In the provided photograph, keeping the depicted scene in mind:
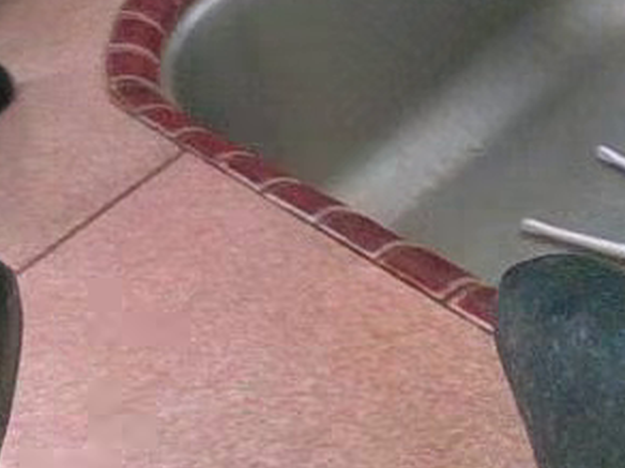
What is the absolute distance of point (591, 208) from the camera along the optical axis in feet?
1.30

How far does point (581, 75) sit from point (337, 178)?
0.14 metres

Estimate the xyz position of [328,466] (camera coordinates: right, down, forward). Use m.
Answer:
(0.002, 0.043, 0.160)

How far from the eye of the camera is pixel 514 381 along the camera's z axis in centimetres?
10.2

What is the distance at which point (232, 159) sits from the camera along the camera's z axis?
0.23 metres

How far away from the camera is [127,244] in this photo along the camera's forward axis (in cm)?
21.3

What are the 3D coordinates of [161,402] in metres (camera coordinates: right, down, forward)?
(-0.032, 0.035, 0.177)

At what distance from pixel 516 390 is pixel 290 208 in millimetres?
115

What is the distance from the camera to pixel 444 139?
0.42 m

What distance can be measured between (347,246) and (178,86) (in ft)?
0.39

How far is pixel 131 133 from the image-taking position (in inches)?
9.68

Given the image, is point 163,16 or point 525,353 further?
point 163,16

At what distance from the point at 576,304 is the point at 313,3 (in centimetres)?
28.3

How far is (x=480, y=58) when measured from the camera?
435 mm

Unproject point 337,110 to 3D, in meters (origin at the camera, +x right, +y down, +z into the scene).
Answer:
(0.010, -0.054, 0.383)

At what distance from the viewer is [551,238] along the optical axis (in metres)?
0.39

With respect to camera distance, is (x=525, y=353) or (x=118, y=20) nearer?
(x=525, y=353)

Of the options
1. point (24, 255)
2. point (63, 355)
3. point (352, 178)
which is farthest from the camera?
point (352, 178)

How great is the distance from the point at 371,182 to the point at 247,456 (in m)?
0.25

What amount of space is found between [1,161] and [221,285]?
3.80 inches

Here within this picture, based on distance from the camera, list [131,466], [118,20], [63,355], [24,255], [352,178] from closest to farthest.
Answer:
[131,466] → [63,355] → [24,255] → [118,20] → [352,178]

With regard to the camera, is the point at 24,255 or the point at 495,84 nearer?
the point at 24,255

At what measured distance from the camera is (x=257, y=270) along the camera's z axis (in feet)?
0.65
